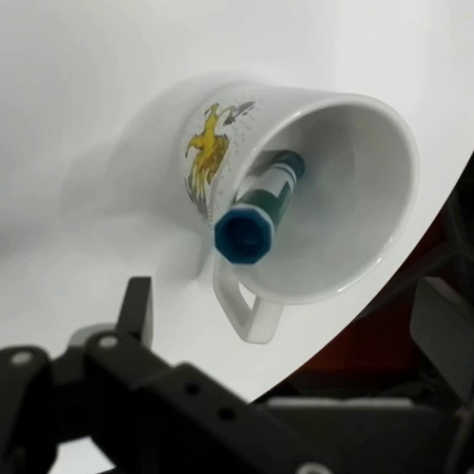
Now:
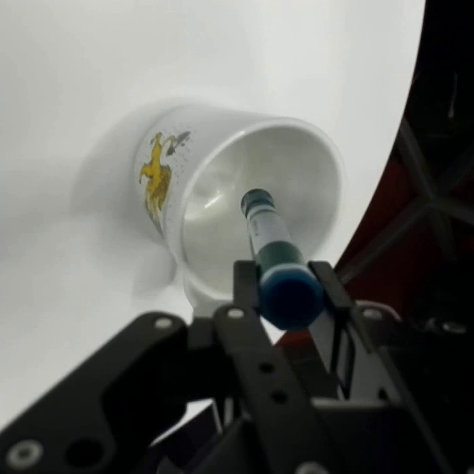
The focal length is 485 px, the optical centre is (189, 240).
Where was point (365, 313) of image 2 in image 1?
on the gripper
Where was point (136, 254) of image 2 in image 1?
[165, 242]
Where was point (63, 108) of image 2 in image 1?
[113, 67]
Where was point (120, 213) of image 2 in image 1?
[155, 194]
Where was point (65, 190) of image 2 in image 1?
[100, 159]
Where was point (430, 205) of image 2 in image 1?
[456, 251]
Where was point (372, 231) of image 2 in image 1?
hidden
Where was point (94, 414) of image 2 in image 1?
on the gripper
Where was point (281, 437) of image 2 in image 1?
on the gripper
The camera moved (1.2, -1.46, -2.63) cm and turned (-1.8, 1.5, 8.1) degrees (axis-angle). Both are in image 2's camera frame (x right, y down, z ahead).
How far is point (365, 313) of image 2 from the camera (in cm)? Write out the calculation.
Same point in image 1: it moves with the camera, so can't triangulate
Depth by eye ≈ 12.8 cm
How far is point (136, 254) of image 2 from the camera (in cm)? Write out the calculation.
Same point in image 1: (165, 242)
Lens distortion: small
With the camera's turn undone = (165, 242) rotated by (1.8, -1.5, -8.1) degrees = (152, 231)
Parallax in y = 231 - 254 = -23 px
Pixels from centre = 231 - 240 = -9 px
Depth = (focal length × move down - pixels from centre × move ahead) / parallax = (485 × (-1.46) - (-9) × (-2.63)) / (-23) = (-708.1 - 23.67) / (-23) = -731.77 / (-23) = 31.8 cm
